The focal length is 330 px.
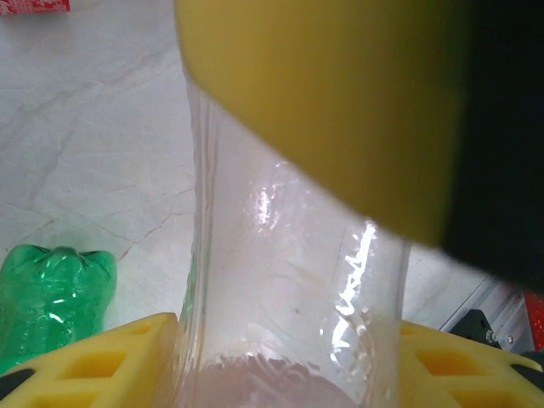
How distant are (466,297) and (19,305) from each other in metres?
0.441

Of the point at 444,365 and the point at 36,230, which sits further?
the point at 36,230

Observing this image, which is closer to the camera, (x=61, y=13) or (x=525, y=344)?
(x=61, y=13)

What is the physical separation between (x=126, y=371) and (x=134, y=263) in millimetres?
204

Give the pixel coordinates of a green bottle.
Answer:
(51, 290)

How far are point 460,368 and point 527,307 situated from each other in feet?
1.574

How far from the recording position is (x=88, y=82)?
0.261 metres

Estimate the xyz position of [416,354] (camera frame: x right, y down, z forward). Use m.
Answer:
(0.031, 0.031, 0.068)

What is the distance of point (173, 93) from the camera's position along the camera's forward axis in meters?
0.290

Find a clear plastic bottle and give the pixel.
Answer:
(289, 281)

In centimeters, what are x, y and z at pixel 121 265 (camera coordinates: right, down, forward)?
(-10.9, 4.5, 24.8)

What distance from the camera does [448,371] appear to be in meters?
0.071

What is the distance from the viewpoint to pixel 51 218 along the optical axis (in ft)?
0.769

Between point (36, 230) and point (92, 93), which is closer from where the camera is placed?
point (36, 230)

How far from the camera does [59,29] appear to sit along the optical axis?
0.850ft

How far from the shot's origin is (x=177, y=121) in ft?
0.940

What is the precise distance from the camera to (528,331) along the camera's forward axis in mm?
439

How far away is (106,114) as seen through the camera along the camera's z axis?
0.263 m

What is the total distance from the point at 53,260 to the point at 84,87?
0.474 ft
